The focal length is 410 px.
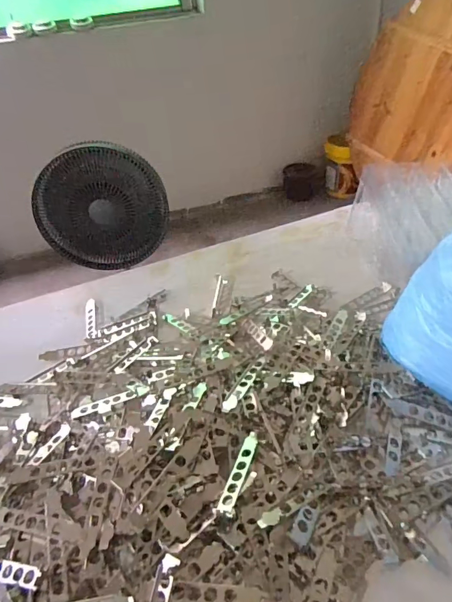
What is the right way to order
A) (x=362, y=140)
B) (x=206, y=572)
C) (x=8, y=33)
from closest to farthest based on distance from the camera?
(x=206, y=572)
(x=8, y=33)
(x=362, y=140)

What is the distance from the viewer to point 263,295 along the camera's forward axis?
30.16 inches

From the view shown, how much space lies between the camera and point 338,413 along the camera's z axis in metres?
0.552

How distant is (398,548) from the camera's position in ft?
1.412

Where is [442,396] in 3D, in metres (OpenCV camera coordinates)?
(0.285, 0.125, 0.546)

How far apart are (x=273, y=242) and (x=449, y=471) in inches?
23.26

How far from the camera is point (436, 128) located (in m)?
2.183

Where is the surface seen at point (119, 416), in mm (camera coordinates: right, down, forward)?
(-152, 164, 589)

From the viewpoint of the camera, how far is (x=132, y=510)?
0.449 meters

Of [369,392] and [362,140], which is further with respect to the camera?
[362,140]

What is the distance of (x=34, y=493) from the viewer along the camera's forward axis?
0.492 metres

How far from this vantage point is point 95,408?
60.4 centimetres

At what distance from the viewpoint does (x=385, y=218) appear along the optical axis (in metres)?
0.805

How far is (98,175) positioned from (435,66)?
1947 mm

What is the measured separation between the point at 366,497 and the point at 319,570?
0.315 ft

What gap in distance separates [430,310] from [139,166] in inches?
33.32

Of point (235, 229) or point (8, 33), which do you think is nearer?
point (8, 33)

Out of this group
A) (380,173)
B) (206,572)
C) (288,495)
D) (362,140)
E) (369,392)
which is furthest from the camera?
(362,140)

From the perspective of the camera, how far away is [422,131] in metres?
2.242

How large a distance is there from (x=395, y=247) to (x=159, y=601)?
0.667 m

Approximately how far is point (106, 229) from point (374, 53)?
213.2 cm

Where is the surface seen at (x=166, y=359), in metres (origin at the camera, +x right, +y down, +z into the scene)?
(-0.095, 0.093, 0.657)

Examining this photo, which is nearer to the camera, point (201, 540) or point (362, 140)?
point (201, 540)
